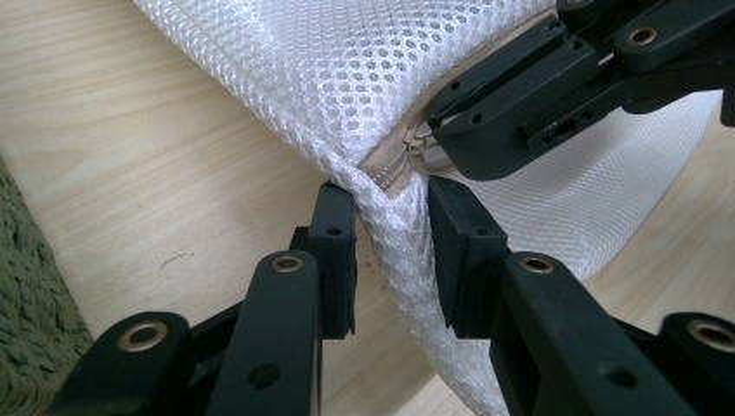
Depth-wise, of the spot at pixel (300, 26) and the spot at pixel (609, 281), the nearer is the spot at pixel (300, 26).
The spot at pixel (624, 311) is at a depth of 17.9 cm.
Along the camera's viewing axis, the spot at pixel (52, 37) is 17.0 cm out.
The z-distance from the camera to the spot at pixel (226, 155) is 16.4 cm.
